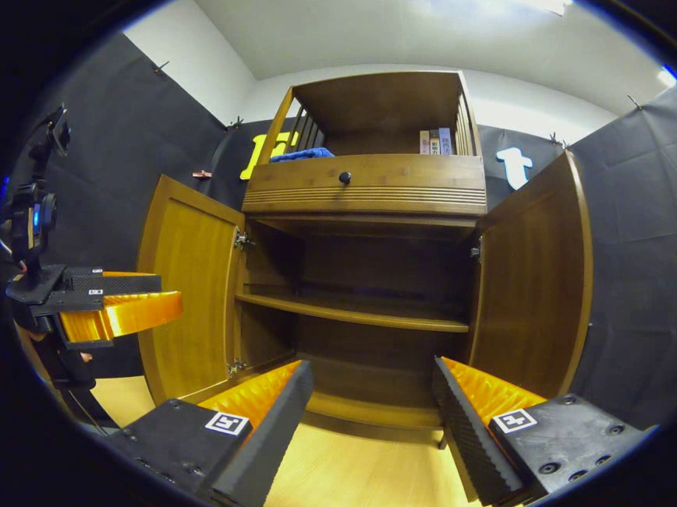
Prompt: Find the depth of the point at [176, 147]. Report lengths in millimetres.
Response: 972 millimeters

Prompt: What's the range from the camera to the dark knob at [344, 177]? Report lengths in millimetres.
Response: 499 millimeters

Prompt: What is the depth value of the point at [313, 131]? Report lengths in millimetres.
Response: 956 millimeters

Prompt: Pick the farther one: the point at [565, 248] or the blue cloth at [302, 154].
Response: the blue cloth at [302, 154]

Prompt: Could you check if the point at [316, 245] is closer to the camera than 600 millimeters?
Response: no

Prompt: From the blue cloth at [302, 154], how far is the dark knob at [344, 177]? Report lengths in millimetres.
Response: 213 millimeters

Prompt: What's the distance from my viewpoint to the point at [199, 172]? Report lengths in millimetres.
Response: 1144 millimeters

Prompt: Now determine: the point at [330, 269] or the point at [496, 93], which is farther from the camera?
Response: the point at [496, 93]

